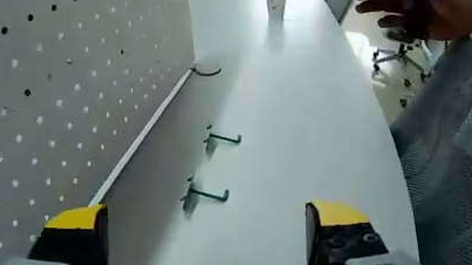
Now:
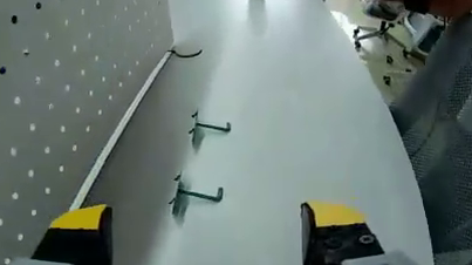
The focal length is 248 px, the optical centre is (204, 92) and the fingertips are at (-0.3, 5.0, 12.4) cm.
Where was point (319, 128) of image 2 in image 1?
[322, 144]
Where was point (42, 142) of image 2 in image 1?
[60, 156]
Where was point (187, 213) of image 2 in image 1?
[196, 211]
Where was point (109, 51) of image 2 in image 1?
[130, 72]
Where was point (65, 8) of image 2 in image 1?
[99, 29]
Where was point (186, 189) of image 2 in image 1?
[197, 188]
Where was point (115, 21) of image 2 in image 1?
[143, 40]
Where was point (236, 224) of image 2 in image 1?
[242, 225]
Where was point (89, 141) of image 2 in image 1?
[103, 158]
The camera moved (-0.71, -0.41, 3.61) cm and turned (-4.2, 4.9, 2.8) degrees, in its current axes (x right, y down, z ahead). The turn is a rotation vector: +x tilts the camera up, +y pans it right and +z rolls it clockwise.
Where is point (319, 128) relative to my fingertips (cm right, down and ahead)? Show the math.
Same point in image 1: (322, 144)
Lens distortion: too large to triangulate
Estimated depth ≈ 27.0 cm
Right of the camera ≈ 13.6 cm
Down from the camera ≈ 4.3 cm
Offset = (right, down, depth) − fingertips = (13.6, 4.3, 27.0) − (-0.3, 5.0, 12.4) = (13.9, -0.7, 14.6) cm
Between the fingers? no
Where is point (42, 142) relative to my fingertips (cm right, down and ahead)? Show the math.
Same point in image 1: (60, 156)
Lens distortion: too large to triangulate
Estimated depth ≈ 16.8 cm
Right of the camera ≈ -13.1 cm
Down from the camera ≈ 4.1 cm
Offset = (right, down, depth) − fingertips = (-13.1, 4.1, 16.8) − (-0.3, 5.0, 12.4) = (-12.8, -0.9, 4.4) cm
Between the fingers? no
